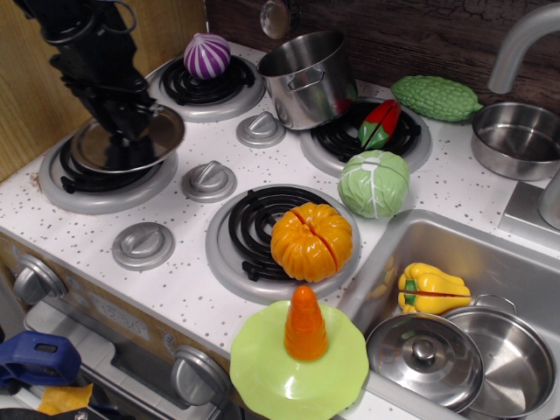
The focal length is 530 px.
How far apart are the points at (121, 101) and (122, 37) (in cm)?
4.8
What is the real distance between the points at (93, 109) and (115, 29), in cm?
7.5
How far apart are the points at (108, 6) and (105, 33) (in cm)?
1.9
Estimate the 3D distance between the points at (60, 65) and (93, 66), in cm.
5.1
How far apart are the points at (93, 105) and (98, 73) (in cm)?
4.7
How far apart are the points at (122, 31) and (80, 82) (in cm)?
5.9
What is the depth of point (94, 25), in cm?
37.3
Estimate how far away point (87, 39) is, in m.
0.378
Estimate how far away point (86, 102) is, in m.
0.435
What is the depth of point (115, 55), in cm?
40.5
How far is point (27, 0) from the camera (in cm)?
34.5
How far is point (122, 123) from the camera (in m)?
0.432
